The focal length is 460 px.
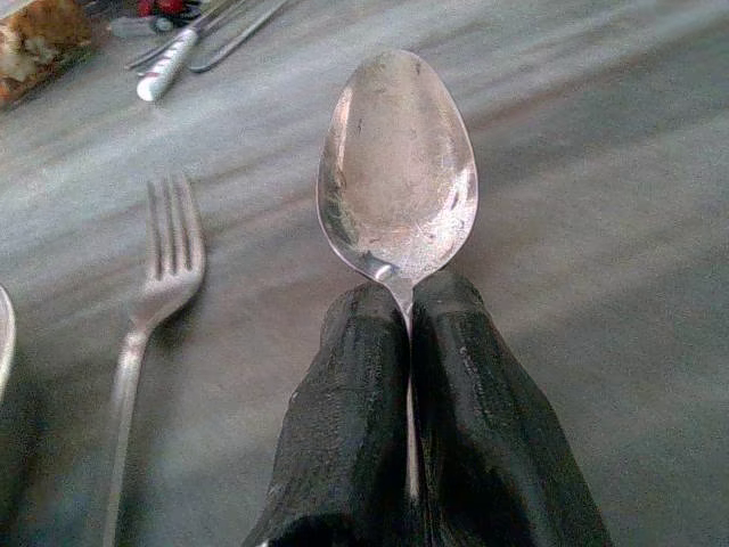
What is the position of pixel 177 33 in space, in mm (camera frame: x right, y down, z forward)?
(-139, -175, 342)

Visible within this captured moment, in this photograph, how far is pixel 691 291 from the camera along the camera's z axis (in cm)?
9.4

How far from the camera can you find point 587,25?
0.559ft

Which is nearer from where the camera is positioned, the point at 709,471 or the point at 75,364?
the point at 709,471

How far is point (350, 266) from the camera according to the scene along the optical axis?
0.12m

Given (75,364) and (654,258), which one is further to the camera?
(75,364)

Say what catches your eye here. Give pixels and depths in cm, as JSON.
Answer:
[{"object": "spoon", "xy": [396, 171], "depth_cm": 11.6}]

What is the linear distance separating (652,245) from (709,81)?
0.07 meters

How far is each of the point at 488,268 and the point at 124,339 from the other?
0.347 ft

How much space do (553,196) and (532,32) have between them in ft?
0.31

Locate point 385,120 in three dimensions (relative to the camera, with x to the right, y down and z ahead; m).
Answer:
(0.006, -0.037, 0.116)

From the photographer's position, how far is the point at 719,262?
9.6 cm

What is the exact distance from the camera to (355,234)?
116 mm

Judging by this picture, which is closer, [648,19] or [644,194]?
[644,194]

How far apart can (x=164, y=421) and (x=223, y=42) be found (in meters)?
0.26

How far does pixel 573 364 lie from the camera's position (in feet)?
0.30

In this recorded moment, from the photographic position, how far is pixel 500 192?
12.8 cm

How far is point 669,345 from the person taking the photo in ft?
0.29
